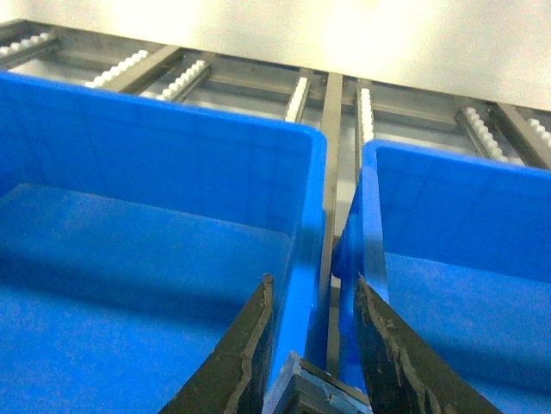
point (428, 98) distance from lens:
935 millimetres
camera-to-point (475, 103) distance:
925 millimetres
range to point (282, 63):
948 millimetres
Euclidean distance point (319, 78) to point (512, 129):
492 millimetres
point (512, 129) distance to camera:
834 millimetres
